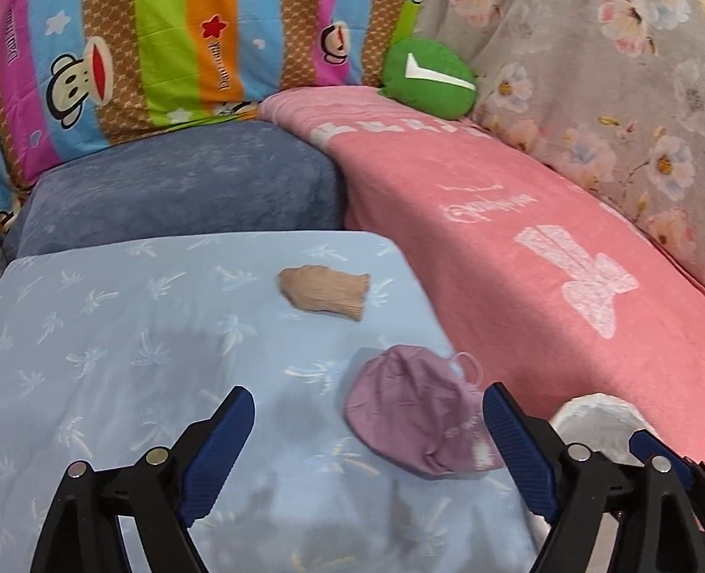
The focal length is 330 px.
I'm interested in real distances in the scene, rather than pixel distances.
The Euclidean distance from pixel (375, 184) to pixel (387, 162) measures 2 inches.
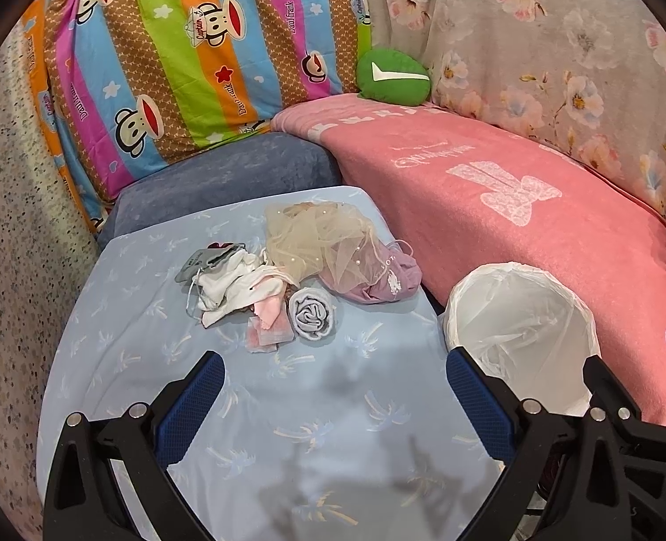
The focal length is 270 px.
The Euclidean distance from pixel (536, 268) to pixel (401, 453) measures 13 inches.
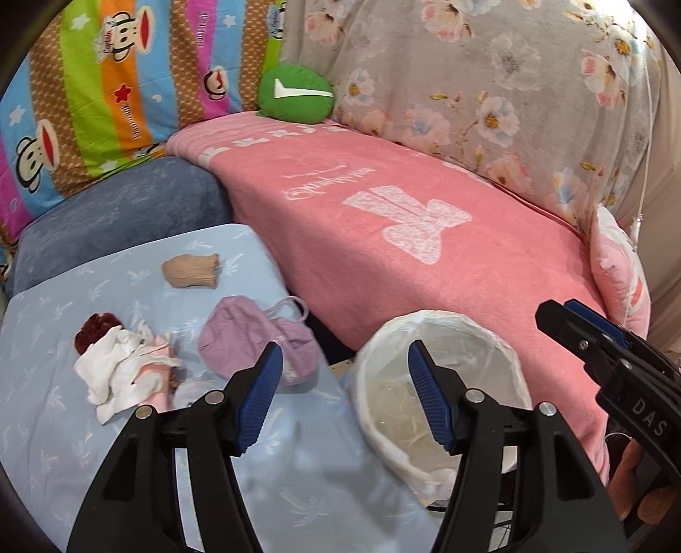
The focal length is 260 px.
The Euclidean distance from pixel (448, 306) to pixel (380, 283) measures 5 inches.
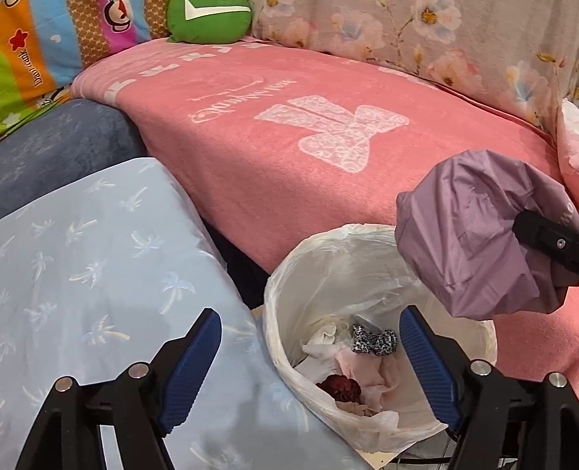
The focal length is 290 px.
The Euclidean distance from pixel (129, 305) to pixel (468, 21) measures 39 inches.
